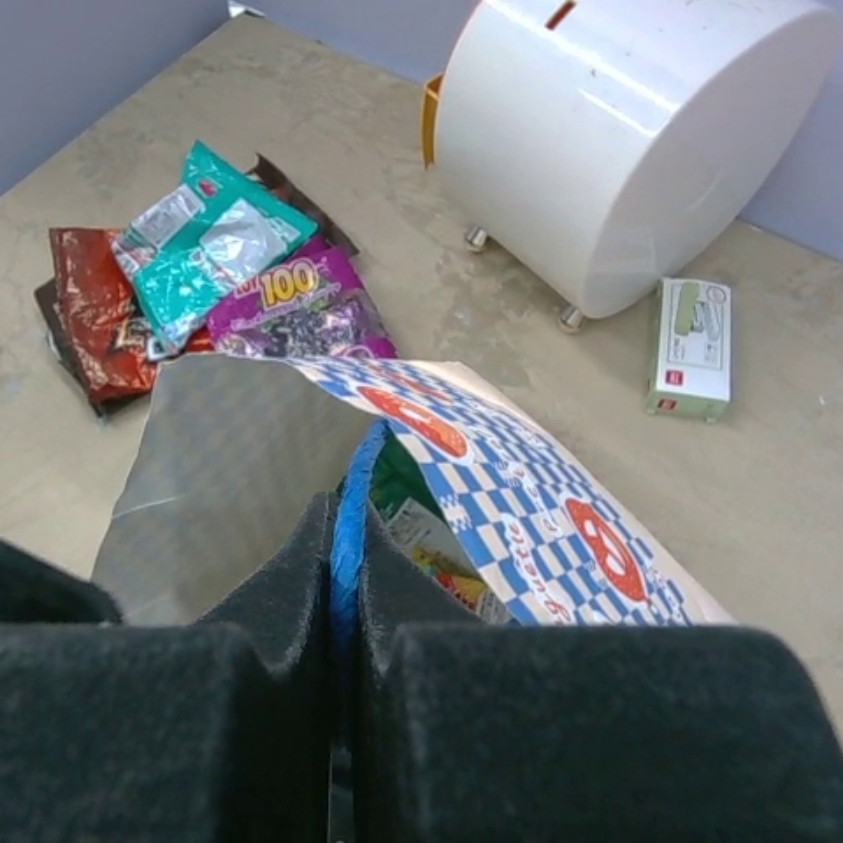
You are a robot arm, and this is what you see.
Is the box at <694, 345>'s width bigger than 3.7 cm? Yes.
The appliance at <615, 123> to the box at <694, 345>, how far (cm)? A rough figure will do. Leave out the unit. 21
